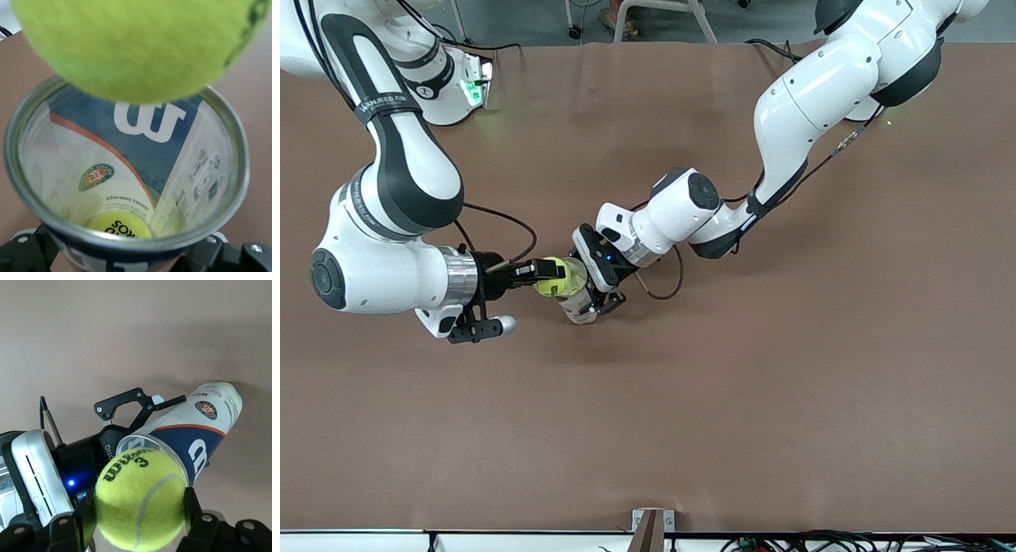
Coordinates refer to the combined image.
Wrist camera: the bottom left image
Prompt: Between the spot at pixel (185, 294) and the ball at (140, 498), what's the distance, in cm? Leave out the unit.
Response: 30.9

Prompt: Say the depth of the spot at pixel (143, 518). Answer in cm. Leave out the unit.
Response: 12.3

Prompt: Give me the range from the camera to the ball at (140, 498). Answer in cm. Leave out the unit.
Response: 12.5

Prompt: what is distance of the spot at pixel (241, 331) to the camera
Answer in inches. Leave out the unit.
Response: 11.5

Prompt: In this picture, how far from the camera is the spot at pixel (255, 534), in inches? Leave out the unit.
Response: 3.7

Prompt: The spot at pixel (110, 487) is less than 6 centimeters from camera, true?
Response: no

